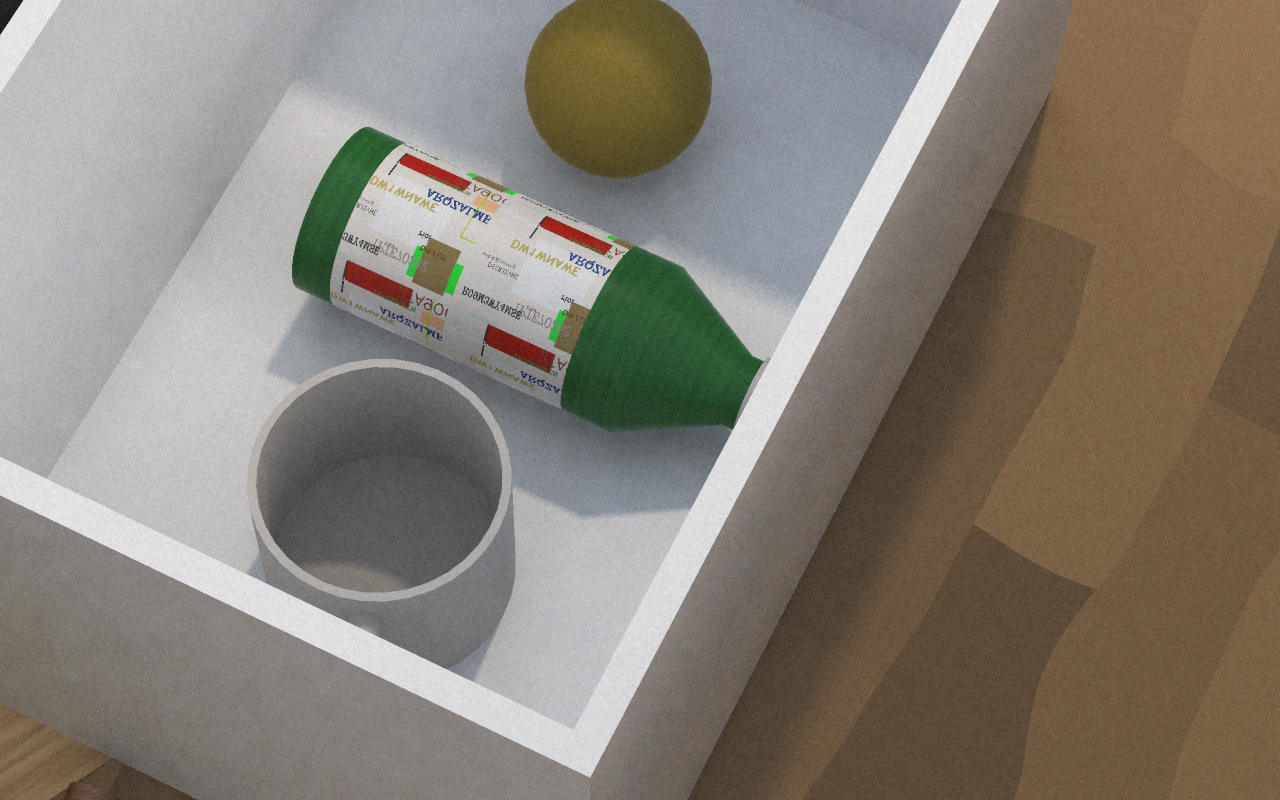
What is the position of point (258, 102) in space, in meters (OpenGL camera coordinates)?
(-0.137, 0.107, -1.242)

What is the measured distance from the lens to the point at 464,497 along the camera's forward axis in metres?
1.196

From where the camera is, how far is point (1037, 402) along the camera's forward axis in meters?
1.224

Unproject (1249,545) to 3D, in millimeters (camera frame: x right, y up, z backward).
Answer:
(212, -51, -1202)

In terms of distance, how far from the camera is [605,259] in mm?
1173

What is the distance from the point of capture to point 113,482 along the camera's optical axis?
1.201 meters

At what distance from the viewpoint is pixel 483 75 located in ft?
4.171

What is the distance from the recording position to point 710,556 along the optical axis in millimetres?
966

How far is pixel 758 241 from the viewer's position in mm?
1244

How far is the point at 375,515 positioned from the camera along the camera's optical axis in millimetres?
1193

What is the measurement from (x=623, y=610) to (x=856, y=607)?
8.0 cm

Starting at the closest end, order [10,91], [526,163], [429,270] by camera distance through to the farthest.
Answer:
1. [10,91]
2. [429,270]
3. [526,163]

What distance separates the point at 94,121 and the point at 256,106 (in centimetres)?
14.9

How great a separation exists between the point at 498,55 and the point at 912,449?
0.706ft

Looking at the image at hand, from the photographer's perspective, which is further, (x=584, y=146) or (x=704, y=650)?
(x=584, y=146)

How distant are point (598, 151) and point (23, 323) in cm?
21.7

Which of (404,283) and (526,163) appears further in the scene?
(526,163)
